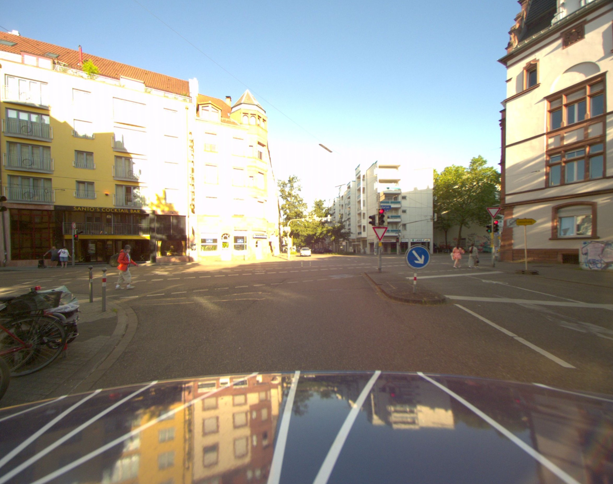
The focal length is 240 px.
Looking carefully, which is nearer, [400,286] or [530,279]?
[400,286]

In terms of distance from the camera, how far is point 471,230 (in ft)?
186

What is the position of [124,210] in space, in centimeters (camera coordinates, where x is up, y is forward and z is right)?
(299, 2216, -1740)

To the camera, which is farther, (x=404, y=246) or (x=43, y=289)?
(x=404, y=246)

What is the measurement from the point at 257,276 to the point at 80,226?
798 inches

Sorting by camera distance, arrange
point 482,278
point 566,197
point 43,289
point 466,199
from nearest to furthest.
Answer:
1. point 43,289
2. point 482,278
3. point 566,197
4. point 466,199

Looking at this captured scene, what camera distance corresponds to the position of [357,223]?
55910 mm

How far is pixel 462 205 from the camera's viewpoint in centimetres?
5146

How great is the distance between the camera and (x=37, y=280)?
11651 millimetres

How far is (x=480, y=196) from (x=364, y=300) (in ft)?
168

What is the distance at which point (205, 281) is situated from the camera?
35.9 feet

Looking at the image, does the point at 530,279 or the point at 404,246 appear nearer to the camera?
the point at 530,279

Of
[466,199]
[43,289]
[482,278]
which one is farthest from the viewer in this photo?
[466,199]

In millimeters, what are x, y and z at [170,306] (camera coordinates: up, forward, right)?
(-1860, 6569, -3893)

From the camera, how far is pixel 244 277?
485 inches

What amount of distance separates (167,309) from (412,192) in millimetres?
50711

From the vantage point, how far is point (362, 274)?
13023 millimetres

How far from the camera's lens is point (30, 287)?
968cm

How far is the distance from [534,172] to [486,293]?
17163mm

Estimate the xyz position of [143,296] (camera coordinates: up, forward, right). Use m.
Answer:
(-1.88, 7.92, -5.65)

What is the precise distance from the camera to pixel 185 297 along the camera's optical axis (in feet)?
25.4

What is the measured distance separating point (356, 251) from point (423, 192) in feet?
65.5

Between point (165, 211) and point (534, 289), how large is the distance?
27696 millimetres
